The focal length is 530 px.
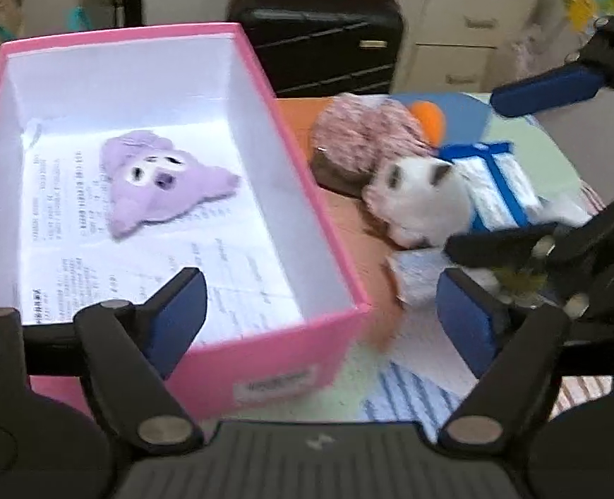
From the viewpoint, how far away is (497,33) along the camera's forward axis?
1.302 metres

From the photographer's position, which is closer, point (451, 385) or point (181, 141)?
point (451, 385)

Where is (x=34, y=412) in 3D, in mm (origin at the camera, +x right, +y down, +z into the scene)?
(-38, 24, 64)

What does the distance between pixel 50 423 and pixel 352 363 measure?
1.020ft

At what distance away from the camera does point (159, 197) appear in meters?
0.382

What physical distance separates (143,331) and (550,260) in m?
0.117

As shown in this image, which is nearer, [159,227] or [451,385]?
[451,385]

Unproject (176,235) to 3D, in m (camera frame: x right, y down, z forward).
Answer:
(-0.101, -0.009, 0.401)

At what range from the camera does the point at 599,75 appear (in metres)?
0.189

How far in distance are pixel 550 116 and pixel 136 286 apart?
4.143 feet

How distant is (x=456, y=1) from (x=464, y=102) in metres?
0.791

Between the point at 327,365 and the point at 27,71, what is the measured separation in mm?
329

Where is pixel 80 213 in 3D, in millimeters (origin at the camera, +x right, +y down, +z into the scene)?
(-182, -24, 397)

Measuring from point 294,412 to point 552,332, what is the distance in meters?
0.265

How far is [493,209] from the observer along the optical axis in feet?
1.439

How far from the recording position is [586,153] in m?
1.155

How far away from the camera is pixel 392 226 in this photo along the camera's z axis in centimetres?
41.1

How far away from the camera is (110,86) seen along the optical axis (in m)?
0.417

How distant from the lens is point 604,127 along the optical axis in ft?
3.526

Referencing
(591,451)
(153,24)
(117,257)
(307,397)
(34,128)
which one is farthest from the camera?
(153,24)

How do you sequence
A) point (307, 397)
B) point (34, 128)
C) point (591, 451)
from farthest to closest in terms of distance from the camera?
point (34, 128), point (307, 397), point (591, 451)

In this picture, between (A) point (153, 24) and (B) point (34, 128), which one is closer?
(B) point (34, 128)

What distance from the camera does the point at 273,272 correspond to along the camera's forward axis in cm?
39.3
